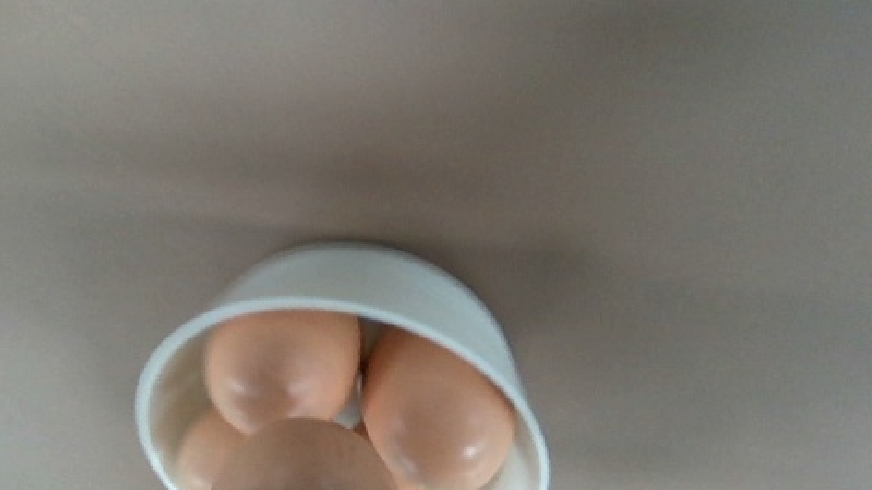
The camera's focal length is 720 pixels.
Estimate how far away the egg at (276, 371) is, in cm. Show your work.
Physical span ≈ 4.0 cm
Edges: (204, 371), (357, 371)
Span in the image = 357 − 204 = 153 px
Depth = focal length × physical span / span in the image = 720 × 4.0 / 153 = 18.8 cm
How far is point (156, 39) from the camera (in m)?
0.188
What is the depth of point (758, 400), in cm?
22.2
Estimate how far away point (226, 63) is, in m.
0.189
